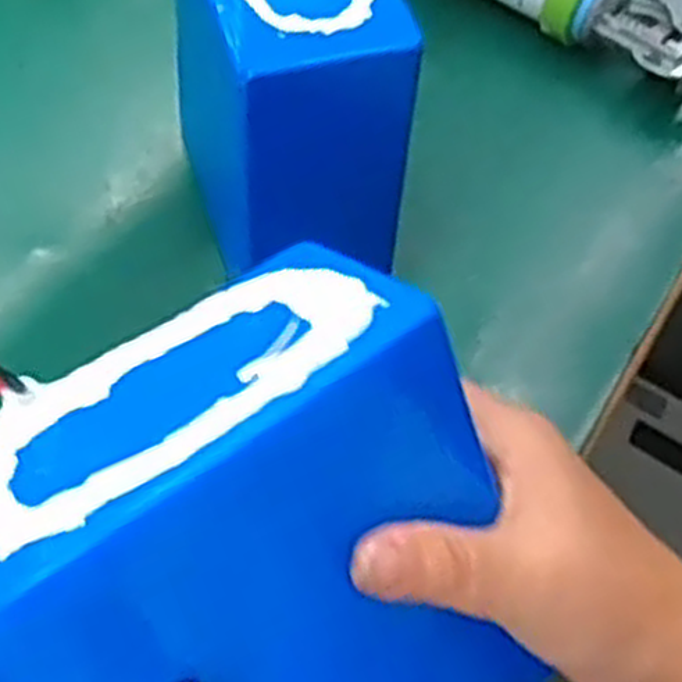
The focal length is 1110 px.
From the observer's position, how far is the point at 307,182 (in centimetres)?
42.6

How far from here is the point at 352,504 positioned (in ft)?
0.980

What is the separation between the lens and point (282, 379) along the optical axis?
28.4 centimetres

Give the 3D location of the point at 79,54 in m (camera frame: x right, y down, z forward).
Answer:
(-0.148, -0.162, 0.611)

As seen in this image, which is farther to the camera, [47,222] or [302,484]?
[47,222]

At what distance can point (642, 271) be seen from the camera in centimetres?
52.7

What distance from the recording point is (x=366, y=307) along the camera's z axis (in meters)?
0.300

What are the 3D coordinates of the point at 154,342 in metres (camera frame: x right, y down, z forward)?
(-0.054, 0.000, 0.322)

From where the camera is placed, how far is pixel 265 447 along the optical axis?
281 mm

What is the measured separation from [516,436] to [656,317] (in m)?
0.189

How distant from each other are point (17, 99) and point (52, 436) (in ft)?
1.148

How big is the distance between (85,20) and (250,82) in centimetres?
27.9

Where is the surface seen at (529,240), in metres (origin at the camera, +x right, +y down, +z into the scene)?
(0.092, -0.049, 0.540)

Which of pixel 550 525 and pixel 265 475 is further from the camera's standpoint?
pixel 550 525

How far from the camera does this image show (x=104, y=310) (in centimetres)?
50.3

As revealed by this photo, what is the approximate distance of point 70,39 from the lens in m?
0.618

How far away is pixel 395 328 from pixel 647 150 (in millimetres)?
335

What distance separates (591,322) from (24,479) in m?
0.299

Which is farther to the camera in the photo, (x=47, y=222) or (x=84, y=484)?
(x=47, y=222)

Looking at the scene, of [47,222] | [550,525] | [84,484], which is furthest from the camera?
[47,222]

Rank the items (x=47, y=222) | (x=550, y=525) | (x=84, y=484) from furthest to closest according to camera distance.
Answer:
(x=47, y=222) > (x=550, y=525) > (x=84, y=484)

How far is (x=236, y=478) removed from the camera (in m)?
0.279

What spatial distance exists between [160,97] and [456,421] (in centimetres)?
33.5
